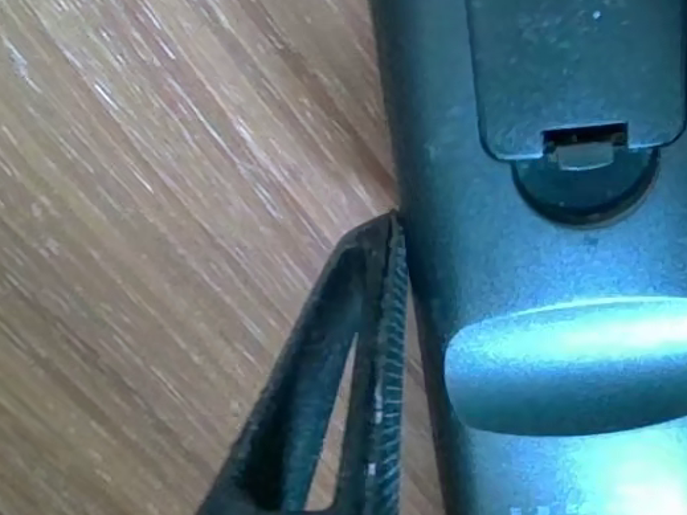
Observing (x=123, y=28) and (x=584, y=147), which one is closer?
(x=584, y=147)

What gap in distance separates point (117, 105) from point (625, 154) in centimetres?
7.8

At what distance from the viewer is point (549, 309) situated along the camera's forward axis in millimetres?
100

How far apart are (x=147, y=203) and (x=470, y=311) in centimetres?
6.2

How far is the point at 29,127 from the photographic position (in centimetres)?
13.8

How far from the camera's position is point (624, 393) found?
10.1cm

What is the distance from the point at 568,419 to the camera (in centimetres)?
10.4

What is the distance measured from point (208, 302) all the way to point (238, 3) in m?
0.050

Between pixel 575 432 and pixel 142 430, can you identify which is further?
pixel 142 430

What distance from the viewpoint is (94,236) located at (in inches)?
5.73

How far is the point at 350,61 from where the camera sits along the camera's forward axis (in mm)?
127

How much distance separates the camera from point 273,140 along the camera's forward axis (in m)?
0.134

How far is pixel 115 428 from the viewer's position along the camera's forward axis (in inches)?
6.39

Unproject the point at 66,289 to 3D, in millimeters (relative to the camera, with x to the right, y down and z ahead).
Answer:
(-45, 5, 151)

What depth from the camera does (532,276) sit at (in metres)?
0.099

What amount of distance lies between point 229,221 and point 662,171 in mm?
73

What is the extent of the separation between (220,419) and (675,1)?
110 millimetres

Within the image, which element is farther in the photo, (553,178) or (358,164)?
(358,164)

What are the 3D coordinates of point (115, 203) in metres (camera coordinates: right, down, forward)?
(-0.035, -0.008, 0.142)

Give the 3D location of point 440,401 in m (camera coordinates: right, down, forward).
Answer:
(0.013, 0.019, 0.109)
